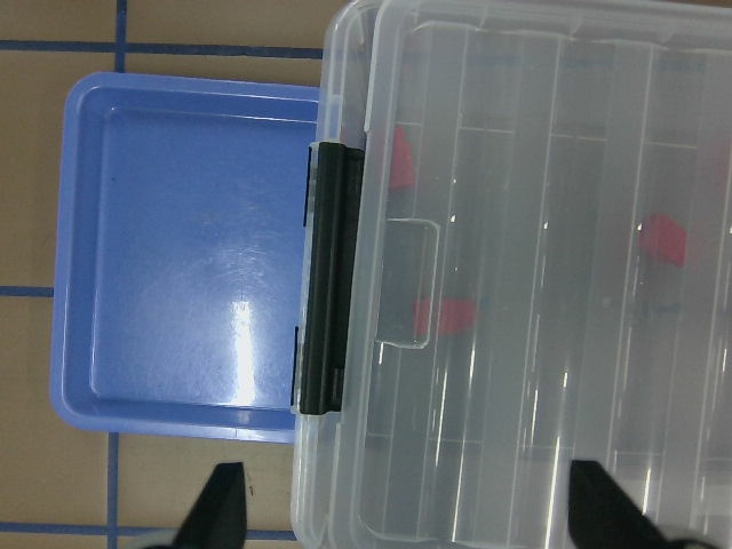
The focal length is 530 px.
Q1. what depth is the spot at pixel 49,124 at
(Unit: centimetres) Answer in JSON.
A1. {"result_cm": 52.1}

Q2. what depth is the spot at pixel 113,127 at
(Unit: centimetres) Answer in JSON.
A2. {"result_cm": 51.8}

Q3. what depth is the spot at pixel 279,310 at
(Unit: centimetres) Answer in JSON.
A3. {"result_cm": 52.1}

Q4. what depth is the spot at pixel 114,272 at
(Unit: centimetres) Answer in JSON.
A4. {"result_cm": 52.0}

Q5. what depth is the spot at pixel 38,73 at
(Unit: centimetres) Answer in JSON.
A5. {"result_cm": 52.1}

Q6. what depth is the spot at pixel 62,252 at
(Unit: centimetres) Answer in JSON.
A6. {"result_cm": 49.6}

